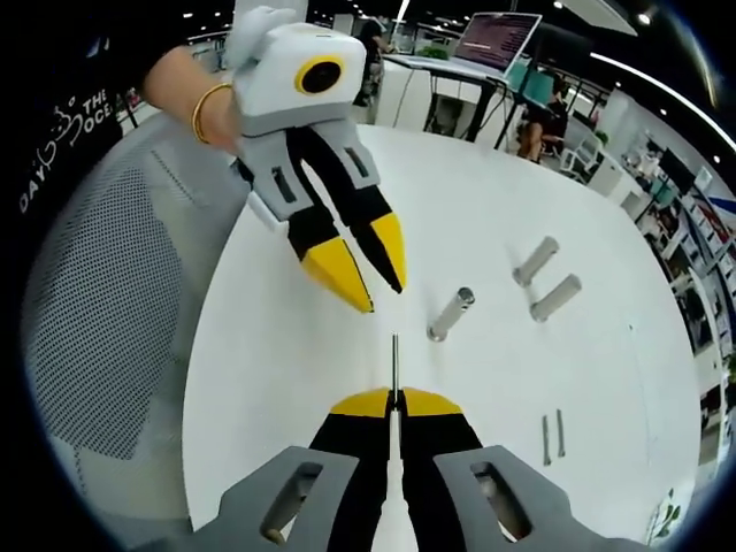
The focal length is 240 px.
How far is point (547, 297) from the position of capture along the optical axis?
0.21m

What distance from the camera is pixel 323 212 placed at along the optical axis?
12.6 centimetres

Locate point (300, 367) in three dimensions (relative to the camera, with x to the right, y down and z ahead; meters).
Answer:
(-0.063, 0.066, 0.168)

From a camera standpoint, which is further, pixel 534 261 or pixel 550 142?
pixel 550 142

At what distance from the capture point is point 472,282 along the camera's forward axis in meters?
0.24

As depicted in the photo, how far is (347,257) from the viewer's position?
126mm

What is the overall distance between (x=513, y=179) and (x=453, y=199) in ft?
0.65

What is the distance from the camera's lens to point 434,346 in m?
0.19

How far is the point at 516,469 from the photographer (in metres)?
0.04

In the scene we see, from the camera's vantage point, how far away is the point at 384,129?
0.44m

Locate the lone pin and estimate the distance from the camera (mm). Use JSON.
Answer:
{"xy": [450, 315], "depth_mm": 165}

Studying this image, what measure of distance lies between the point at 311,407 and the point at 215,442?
0.285 ft

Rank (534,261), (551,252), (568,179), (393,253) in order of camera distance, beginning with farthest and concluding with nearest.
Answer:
(568,179) → (534,261) → (551,252) → (393,253)

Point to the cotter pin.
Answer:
(396, 361)

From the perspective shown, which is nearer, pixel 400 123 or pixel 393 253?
pixel 393 253

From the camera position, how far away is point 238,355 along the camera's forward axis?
162 millimetres

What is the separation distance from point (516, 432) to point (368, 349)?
0.15 meters

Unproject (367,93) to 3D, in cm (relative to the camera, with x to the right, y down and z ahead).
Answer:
(-24.6, -275.0, 282.2)

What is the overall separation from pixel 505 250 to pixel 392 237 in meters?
0.20
